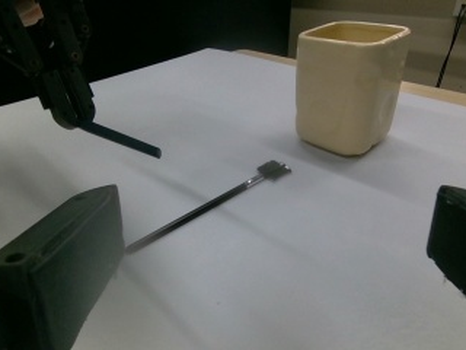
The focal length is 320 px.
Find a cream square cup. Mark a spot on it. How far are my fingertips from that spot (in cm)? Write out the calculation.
Where the fingertips would meet: pixel (270, 192), depth ≈ 11.2 cm
Cream square cup: pixel (351, 53), depth ≈ 25.6 cm
Ahead = object depth − fingertip depth = 25.6 − 11.2 = 14.4 cm
Right of the fingertips ≈ 7.7 cm
Down from the fingertips ≈ -10.4 cm
Distance = √(ahead² + right² + down²) = √(14.4² + 7.7² + (-10.4)²) = 19.4 cm
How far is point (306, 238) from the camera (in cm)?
23.3
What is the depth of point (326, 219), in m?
0.247
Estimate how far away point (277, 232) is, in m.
0.240
